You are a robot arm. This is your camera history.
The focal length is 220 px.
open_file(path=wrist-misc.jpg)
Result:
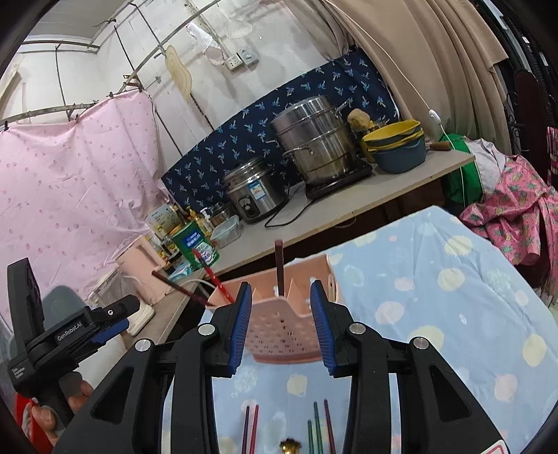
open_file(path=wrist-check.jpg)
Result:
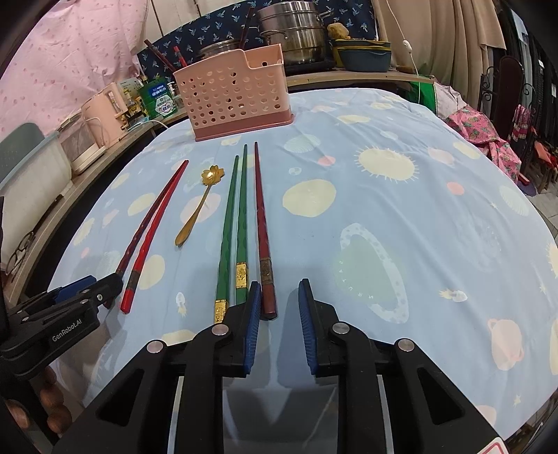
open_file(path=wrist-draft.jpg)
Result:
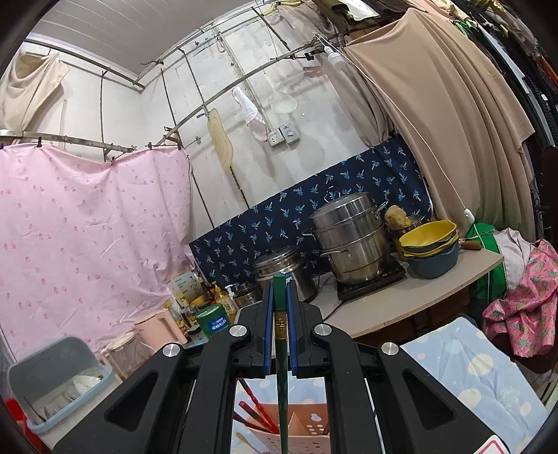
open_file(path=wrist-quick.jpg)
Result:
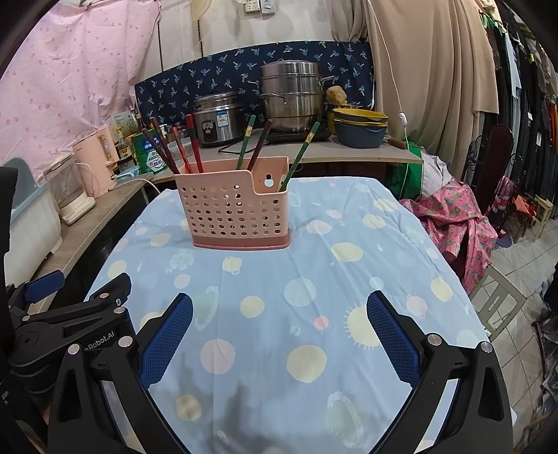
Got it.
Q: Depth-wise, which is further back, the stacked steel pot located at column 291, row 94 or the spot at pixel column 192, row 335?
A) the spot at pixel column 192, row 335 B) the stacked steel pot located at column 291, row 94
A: B
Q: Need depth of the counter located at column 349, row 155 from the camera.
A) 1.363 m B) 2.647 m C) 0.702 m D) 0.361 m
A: C
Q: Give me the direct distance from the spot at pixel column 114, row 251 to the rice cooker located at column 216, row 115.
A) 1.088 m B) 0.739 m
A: B
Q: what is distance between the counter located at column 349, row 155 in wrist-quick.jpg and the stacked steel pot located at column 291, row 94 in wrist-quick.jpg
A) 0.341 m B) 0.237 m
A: A
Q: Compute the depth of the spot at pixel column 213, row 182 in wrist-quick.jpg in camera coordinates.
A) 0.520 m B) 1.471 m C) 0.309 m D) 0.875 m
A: C
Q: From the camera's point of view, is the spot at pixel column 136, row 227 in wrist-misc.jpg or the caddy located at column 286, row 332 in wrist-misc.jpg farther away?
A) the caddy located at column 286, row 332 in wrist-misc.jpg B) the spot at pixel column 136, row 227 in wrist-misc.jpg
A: B
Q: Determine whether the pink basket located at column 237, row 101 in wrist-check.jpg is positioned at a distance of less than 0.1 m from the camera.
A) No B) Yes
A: A
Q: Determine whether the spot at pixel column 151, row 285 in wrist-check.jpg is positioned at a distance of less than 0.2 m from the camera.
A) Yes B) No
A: A
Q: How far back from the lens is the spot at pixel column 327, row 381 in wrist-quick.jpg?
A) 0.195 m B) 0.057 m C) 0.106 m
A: A
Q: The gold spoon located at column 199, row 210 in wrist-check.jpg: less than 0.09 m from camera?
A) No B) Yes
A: A
